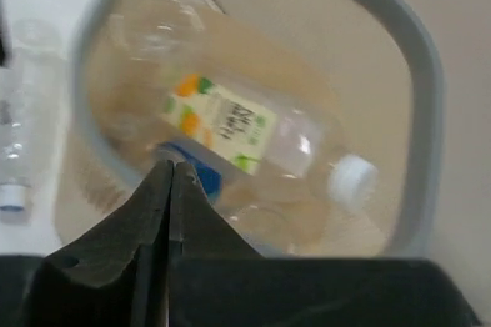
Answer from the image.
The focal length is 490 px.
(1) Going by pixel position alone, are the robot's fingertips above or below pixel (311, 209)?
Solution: Above.
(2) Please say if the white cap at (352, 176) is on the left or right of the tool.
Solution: right
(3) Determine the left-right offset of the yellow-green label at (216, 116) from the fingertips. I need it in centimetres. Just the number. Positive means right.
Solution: 2.3
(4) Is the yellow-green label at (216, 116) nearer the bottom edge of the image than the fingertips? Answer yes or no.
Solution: No.
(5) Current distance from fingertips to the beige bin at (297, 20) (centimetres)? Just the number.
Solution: 31.9
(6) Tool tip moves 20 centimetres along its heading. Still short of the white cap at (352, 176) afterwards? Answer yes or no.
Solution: No.
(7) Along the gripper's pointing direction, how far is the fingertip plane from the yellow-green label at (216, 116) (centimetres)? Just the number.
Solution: 17.1
